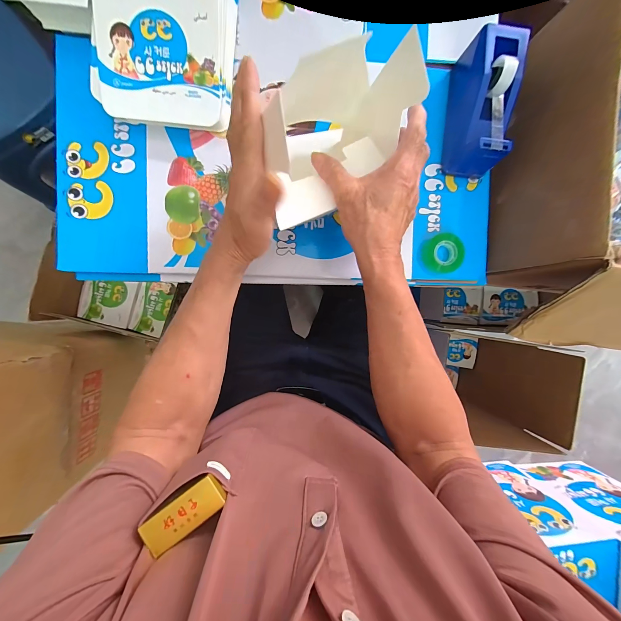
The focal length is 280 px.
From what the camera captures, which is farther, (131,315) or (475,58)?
(131,315)

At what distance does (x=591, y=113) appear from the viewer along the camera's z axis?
0.306 m

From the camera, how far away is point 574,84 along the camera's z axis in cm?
32.8

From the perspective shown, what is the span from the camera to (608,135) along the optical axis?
0.289 meters

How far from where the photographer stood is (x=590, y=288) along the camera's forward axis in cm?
33.0

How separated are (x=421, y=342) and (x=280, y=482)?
193mm

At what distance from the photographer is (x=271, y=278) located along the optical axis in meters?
0.401

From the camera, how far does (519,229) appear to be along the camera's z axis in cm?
37.5

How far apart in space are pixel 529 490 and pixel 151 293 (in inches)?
51.09

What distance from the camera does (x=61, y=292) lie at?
1.749ft

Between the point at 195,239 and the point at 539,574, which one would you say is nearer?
the point at 539,574

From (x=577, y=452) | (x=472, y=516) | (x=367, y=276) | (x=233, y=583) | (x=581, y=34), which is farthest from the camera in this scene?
(x=577, y=452)

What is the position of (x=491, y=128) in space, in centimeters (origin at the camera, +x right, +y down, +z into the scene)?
(21.9, -22.1, 34.5)

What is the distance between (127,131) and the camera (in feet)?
1.199

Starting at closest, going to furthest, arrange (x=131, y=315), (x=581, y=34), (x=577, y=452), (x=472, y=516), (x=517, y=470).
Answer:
(x=472, y=516) < (x=581, y=34) < (x=131, y=315) < (x=517, y=470) < (x=577, y=452)

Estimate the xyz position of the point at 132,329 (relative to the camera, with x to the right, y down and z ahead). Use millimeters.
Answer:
(-392, 41, 608)

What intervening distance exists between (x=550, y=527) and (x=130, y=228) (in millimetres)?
1237

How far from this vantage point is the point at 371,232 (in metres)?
0.279

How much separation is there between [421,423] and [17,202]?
1373mm

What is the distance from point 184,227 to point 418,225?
32.7cm

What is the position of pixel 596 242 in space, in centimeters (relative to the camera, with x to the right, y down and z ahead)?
(30.2, -7.2, 30.1)

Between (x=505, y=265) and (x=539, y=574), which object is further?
(x=505, y=265)

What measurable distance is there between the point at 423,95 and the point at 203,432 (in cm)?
40.9
